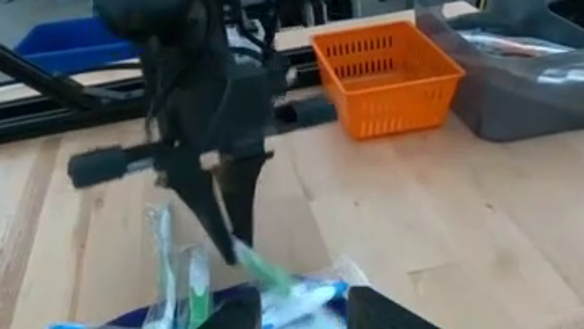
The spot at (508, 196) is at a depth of 42.7 cm.
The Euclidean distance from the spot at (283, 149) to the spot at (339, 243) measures 14.6 cm.
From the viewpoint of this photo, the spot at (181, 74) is 30.1 cm away.
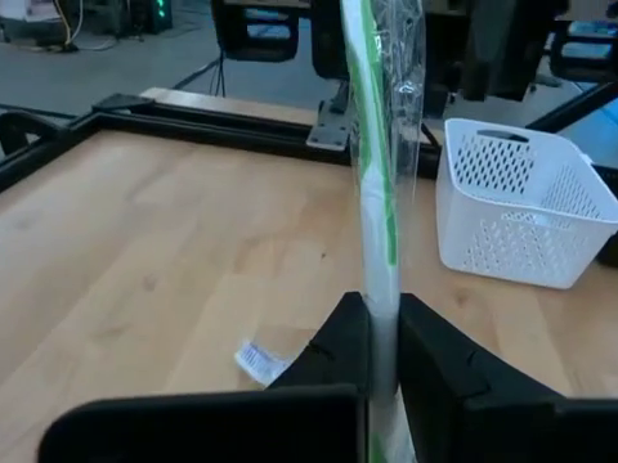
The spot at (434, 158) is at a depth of 53.1 cm.
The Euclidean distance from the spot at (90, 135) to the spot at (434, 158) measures 44.5 cm.
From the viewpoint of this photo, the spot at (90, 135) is 56.0 cm away.
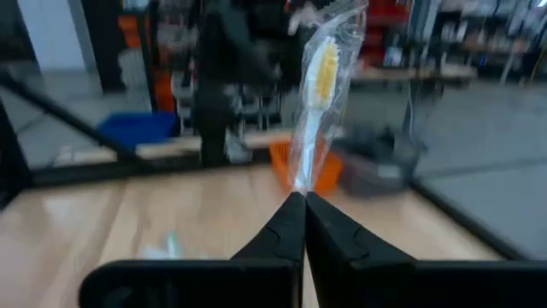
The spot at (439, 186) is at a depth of 217.3 cm.
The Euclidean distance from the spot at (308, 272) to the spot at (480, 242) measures 27.3 cm.
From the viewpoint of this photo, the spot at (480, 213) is 186.2 cm away.
